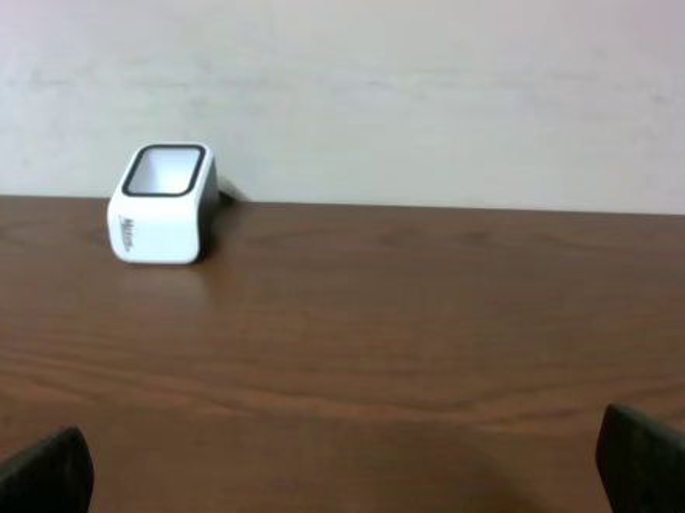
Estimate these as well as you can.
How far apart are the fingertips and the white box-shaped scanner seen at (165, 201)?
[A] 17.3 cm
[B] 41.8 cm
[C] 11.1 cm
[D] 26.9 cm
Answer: [B] 41.8 cm
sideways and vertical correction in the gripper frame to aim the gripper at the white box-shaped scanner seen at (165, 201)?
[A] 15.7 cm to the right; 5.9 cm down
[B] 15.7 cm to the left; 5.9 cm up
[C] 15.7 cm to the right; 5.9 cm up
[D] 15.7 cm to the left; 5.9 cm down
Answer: [D] 15.7 cm to the left; 5.9 cm down
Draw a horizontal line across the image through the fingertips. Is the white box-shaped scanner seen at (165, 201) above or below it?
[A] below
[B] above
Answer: [B] above
